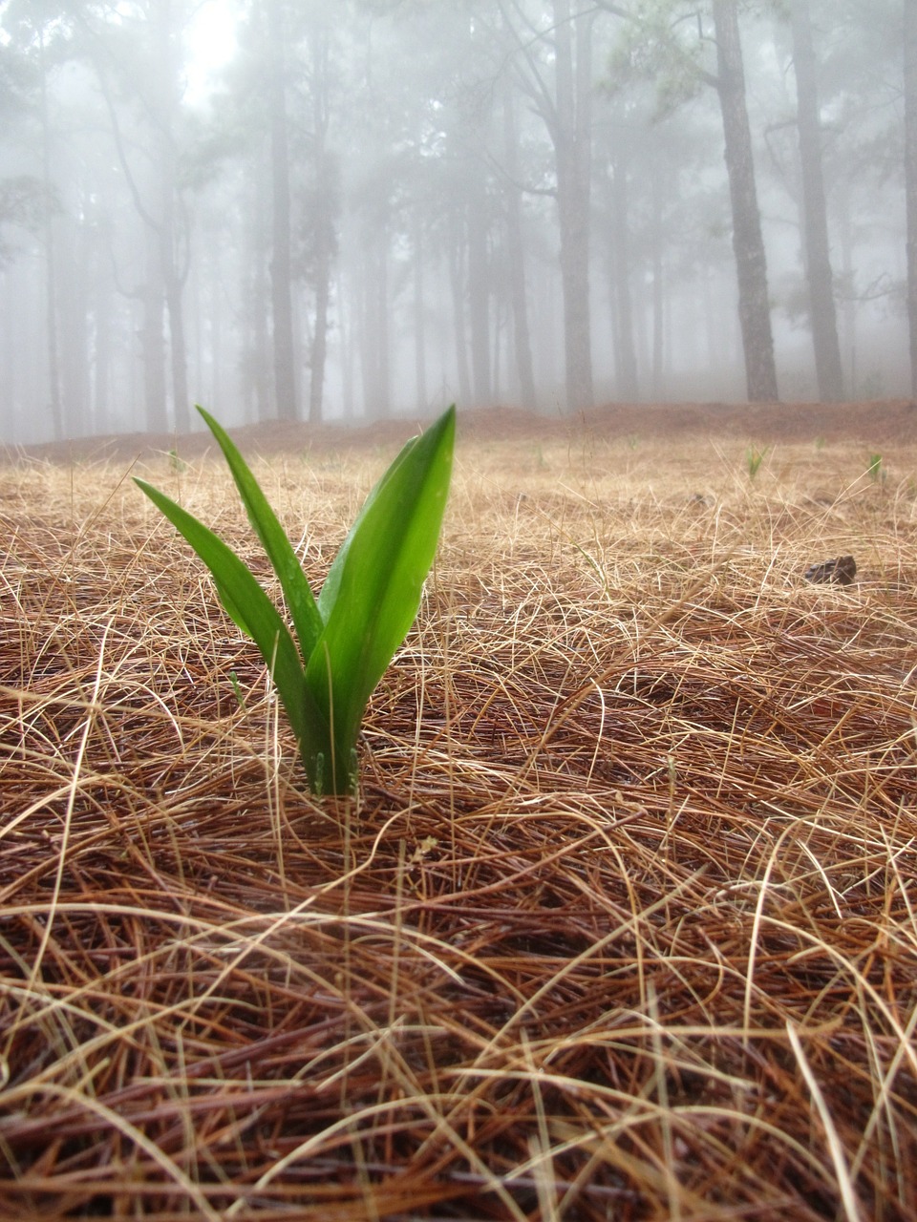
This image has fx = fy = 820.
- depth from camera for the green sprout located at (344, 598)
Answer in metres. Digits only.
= 0.302
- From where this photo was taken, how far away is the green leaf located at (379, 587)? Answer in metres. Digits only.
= 0.301
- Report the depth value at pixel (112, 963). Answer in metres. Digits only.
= 0.240
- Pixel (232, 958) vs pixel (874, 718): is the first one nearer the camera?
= Yes
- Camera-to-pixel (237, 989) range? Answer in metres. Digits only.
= 0.233
